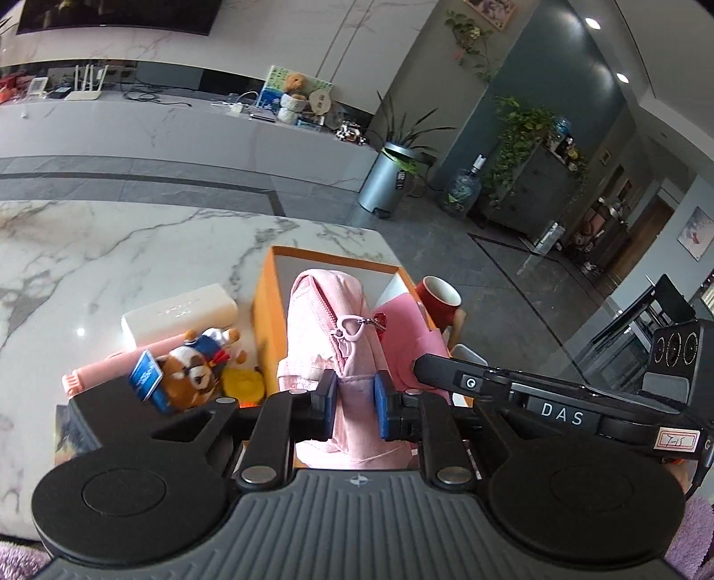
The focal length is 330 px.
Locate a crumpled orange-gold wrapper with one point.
Can't see any crumpled orange-gold wrapper
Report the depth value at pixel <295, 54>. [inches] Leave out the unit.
55.4
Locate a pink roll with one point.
<94, 375>
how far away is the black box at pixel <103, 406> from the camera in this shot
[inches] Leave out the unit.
8.8
